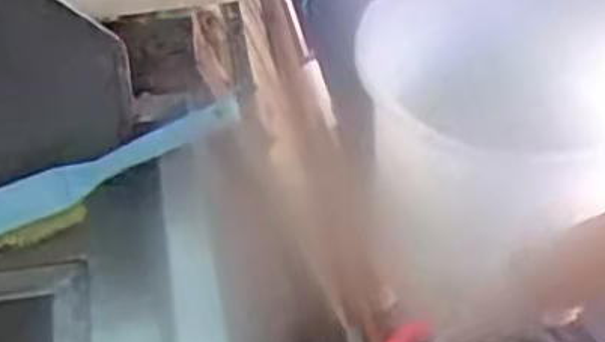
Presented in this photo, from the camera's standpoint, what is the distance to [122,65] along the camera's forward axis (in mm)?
673

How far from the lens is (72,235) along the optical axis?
2.264 ft

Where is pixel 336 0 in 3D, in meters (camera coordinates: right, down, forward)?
(0.040, -0.202, 1.078)

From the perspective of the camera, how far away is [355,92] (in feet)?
3.998

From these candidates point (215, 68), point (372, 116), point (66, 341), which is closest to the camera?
point (66, 341)

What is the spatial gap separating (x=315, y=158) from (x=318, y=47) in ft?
0.604

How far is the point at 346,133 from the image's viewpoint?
1247mm

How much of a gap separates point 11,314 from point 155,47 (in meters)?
0.233

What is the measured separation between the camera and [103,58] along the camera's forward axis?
65.8 centimetres

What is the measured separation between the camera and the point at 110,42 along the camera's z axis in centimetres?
64.6

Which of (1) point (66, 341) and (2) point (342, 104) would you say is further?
(2) point (342, 104)

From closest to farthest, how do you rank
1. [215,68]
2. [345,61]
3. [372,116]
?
[215,68] → [345,61] → [372,116]

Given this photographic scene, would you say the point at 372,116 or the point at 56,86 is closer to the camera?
the point at 56,86

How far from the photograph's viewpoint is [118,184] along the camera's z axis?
2.221 ft

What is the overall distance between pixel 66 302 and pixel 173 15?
0.729 ft

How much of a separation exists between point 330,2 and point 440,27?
0.301 meters

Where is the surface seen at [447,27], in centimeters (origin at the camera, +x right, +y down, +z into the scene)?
(21.3, -21.0, 133.8)

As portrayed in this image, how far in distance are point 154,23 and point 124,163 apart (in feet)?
0.357

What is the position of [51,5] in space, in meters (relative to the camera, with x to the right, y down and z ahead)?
(-0.173, -0.114, 0.619)

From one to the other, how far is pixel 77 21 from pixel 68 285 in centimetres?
19.2

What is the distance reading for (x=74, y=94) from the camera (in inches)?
26.88

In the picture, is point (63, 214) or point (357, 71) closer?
point (63, 214)

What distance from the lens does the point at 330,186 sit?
1306 mm
